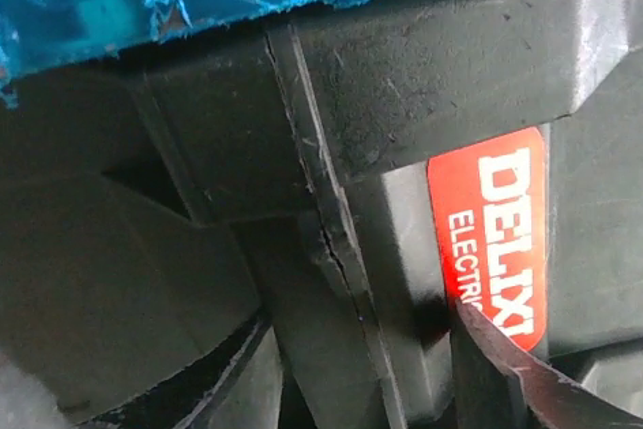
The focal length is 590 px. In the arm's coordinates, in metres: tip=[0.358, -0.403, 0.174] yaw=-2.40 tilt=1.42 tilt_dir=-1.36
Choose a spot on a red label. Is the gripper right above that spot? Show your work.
Red label: pixel (492, 236)
Where the gripper would land: (369, 317)
Offset right in the image ≈ -0.011 m, after correcting for the viewing angle (in raw pixels, the point is right of the landing spot)
Offset up in the image ≈ 0.017 m
Image right, in the arm's axes = (cos(yaw), sin(yaw)) = (cos(-2.40), sin(-2.40)) = (-0.737, -0.675)
Image up, in the arm's axes = (-sin(yaw), cos(yaw)) = (0.675, -0.737)
Move = offset right × image right + offset up × image up = -0.011 × (-0.737, -0.675) + 0.017 × (0.675, -0.737) = (0.020, -0.005) m
Goal = tip + move = (0.358, -0.403) + (0.020, -0.005) = (0.378, -0.408) m
Distance to move = √(0.020² + (-0.005)²) = 0.021 m
Lined up (within 0.02 m)? 0.021 ≥ 0.02, so no
